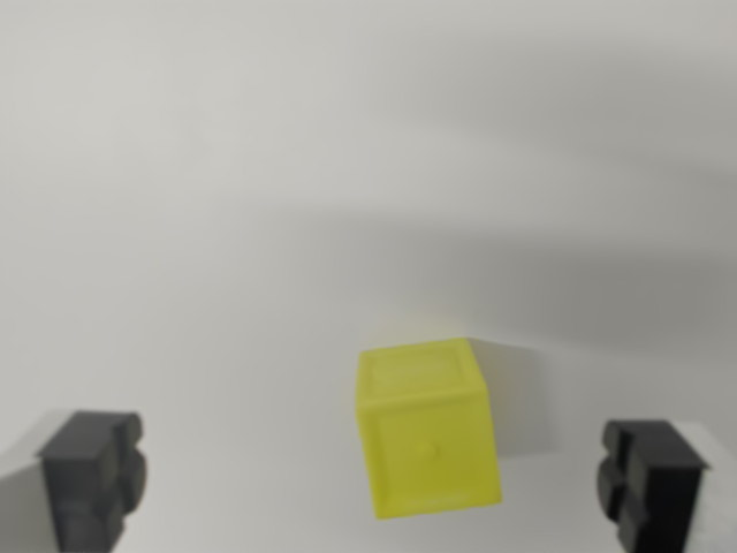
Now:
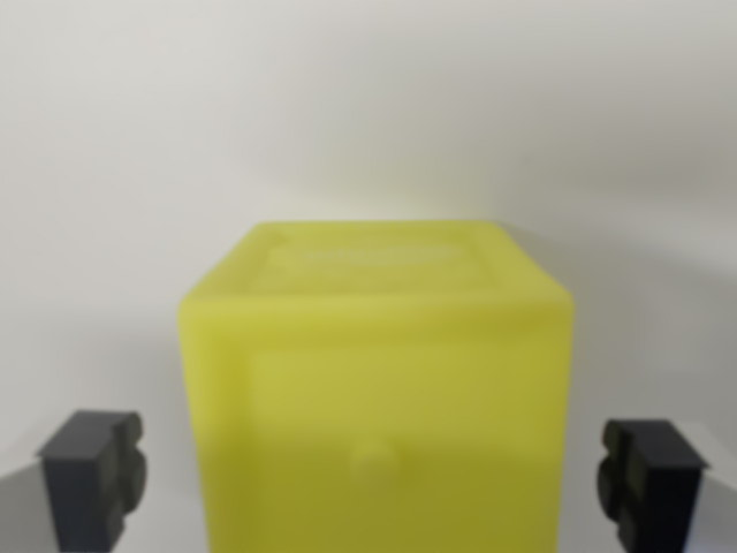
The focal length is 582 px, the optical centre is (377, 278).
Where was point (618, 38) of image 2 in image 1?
[507, 255]
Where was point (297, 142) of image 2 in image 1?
[373, 315]
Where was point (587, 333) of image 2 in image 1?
[518, 381]
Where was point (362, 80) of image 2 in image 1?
[398, 286]
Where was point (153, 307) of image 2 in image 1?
[316, 394]
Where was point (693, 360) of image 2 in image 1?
[572, 388]
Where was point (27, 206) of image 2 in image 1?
[258, 358]
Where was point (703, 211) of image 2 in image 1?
[560, 321]
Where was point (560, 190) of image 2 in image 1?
[493, 320]
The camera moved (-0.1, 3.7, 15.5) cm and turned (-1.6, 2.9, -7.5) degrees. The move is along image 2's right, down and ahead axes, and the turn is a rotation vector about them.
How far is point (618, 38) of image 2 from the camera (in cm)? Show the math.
Match in image 1: (507, 255)
Lens distortion: small
Corrected for the turn = (507, 255) rotated by (1.6, -2.9, 7.5) degrees = (480, 254)
Disparity in y = 254 − 38 = 216 px
Pixels from centre = 254 − 278 = -24 px
Depth = (focal length × move down − pixels from centre × move ahead) / disparity = (582 × 3.7 − (-24) × 15.5) / 216 = (2153.4 − (-372)) / 216 = 2525.4 / 216 = 11.7 cm
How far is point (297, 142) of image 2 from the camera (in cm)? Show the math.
Match in image 1: (373, 315)
Lens distortion: small
Corrected for the turn = (373, 315) rotated by (1.6, -2.9, 7.5) degrees = (340, 296)
Disparity in y = 296 − 142 = 154 px
Pixels from centre = 296 − 278 = 18 px
Depth = (focal length × move down − pixels from centre × move ahead) / disparity = (582 × 3.7 − 18 × 15.5) / 154 = (2153.4 − 279) / 154 = 1874.4 / 154 = 12.2 cm
